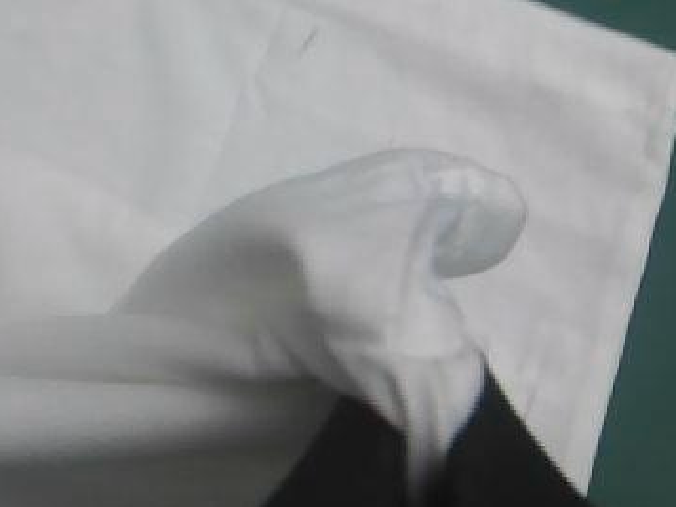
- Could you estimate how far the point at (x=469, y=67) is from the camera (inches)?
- ~11.0 inches
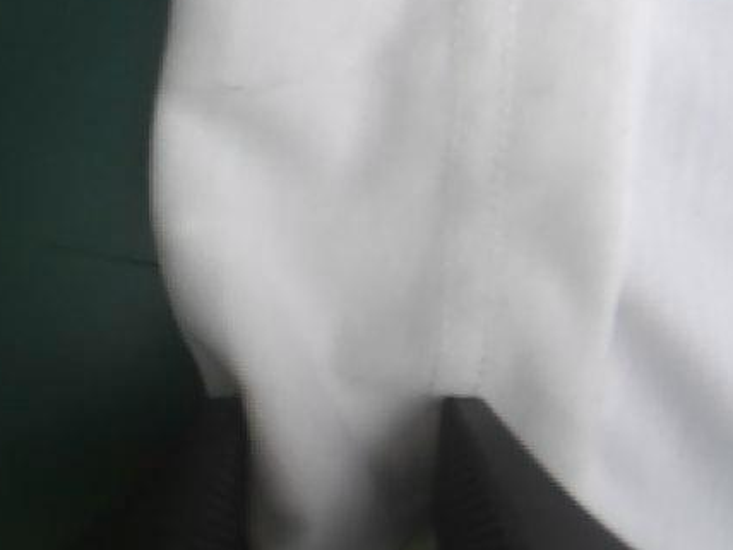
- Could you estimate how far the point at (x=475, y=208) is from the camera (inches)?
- ~4.4 inches
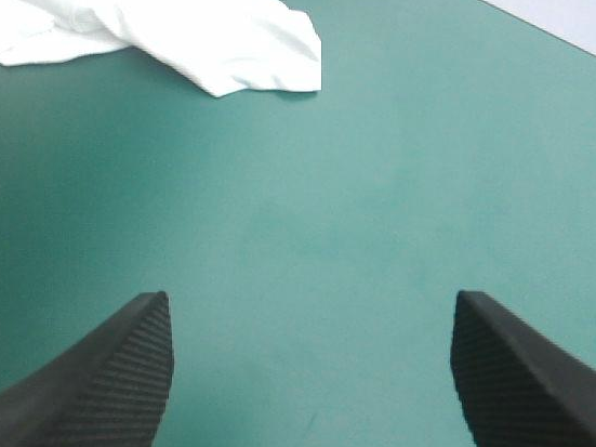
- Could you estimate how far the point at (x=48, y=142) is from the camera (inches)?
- ~14.9 inches
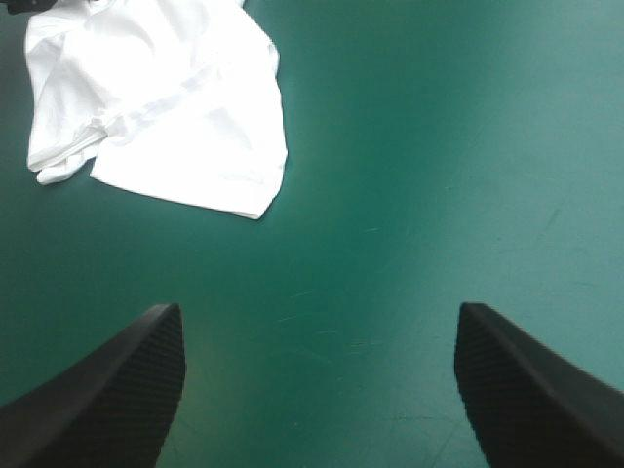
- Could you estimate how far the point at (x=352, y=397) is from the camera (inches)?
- ~11.2 inches
